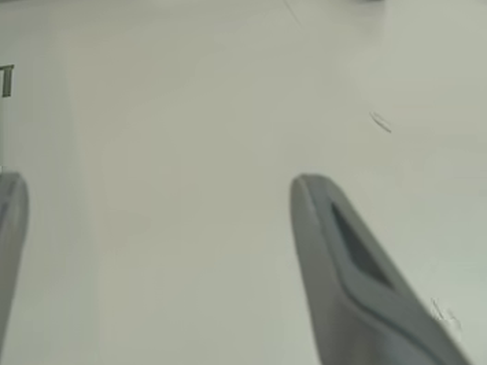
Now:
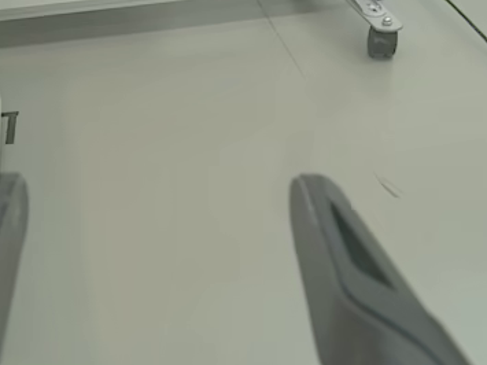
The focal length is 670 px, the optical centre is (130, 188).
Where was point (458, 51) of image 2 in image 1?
out of view
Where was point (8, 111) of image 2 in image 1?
[4, 65]
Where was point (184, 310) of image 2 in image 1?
[184, 249]
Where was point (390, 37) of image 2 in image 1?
out of view
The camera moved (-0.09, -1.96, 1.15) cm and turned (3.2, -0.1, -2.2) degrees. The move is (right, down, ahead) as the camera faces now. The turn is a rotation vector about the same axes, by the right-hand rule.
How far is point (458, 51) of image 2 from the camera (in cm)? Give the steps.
In image 1: out of view, so can't triangulate
Depth ≈ 102.1 cm
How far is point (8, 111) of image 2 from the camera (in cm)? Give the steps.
In image 1: (4, 65)
Lens distortion: small
Corrected for the turn = (4, 65) rotated by (-3.2, 0.1, 2.2) degrees = (10, 99)
Disparity in y = 99 - 111 = -12 px
Pixels from centre = 99 - 188 = -89 px
Depth = (focal length × move down - pixels from centre × move ahead) / disparity = (670 × (-1.96) - (-89) × 1.15) / (-12) = (-1313.2 - (-102.35)) / (-12) = -1210.85 / (-12) = 100.9 cm
